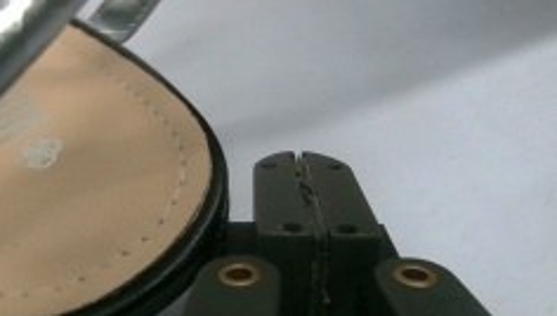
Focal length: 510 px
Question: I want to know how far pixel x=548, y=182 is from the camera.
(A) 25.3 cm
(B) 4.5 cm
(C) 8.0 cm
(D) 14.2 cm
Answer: (D)

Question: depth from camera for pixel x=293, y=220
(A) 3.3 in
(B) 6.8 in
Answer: (A)

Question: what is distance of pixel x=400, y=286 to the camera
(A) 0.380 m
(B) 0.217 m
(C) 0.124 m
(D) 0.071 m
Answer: (D)

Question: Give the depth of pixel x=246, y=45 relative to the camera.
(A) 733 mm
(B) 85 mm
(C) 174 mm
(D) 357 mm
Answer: (C)

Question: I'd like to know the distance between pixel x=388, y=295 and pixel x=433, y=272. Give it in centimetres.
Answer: 1.0 cm

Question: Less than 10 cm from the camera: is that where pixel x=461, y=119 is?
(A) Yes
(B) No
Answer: (B)

